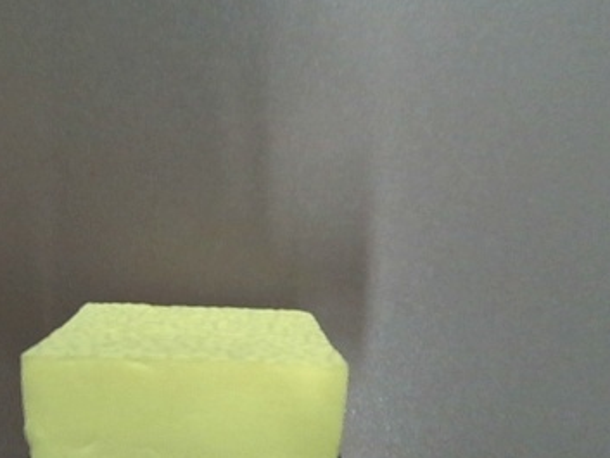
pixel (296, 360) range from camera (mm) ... 124
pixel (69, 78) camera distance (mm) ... 180
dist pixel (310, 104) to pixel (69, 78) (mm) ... 67
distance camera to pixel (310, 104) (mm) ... 186
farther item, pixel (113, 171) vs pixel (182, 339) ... pixel (113, 171)
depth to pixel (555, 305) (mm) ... 196
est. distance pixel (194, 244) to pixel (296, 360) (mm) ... 71
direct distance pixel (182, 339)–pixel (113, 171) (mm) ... 67
